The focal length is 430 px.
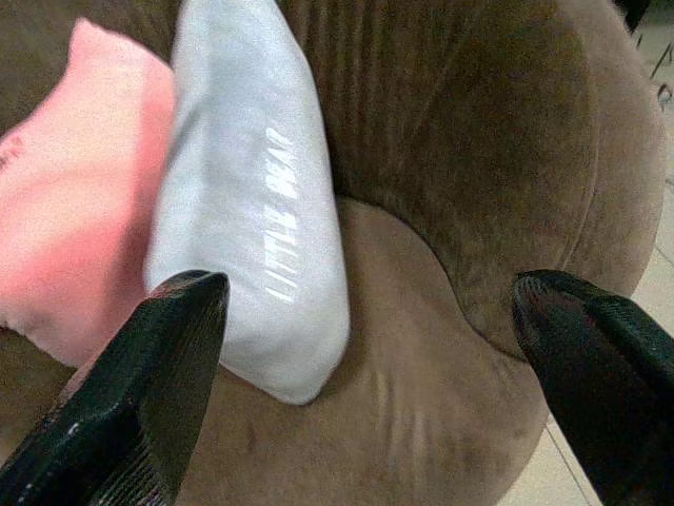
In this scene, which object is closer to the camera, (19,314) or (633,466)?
(633,466)

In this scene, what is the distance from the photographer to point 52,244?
1.235ft

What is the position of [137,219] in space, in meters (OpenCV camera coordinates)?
(-0.194, -0.031, 0.416)

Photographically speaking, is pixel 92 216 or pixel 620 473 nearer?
pixel 620 473

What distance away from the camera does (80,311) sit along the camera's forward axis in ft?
1.261

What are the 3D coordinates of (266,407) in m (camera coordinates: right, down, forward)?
(-0.071, 0.159, 0.436)

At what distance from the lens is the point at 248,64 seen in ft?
1.224

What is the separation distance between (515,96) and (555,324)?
430 mm

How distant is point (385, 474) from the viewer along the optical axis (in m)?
0.405

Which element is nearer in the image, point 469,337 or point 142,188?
point 142,188

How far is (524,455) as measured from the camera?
1.451ft

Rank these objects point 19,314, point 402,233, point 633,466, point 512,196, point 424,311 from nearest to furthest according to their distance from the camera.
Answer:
point 633,466 → point 19,314 → point 512,196 → point 424,311 → point 402,233

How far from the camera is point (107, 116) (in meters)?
0.468

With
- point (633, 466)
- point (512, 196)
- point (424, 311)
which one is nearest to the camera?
point (633, 466)

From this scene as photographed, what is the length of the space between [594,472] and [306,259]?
0.867 feet

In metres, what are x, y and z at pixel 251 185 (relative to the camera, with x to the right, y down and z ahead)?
(-0.065, -0.051, 0.327)

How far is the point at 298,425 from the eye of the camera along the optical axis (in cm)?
42.6

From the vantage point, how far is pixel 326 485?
39.7cm

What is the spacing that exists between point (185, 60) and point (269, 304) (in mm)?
243

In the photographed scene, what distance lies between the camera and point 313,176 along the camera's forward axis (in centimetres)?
37.1

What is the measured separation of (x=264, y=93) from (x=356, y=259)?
10.55 inches

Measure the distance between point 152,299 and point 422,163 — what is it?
1.711ft

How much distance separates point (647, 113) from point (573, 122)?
0.209 ft
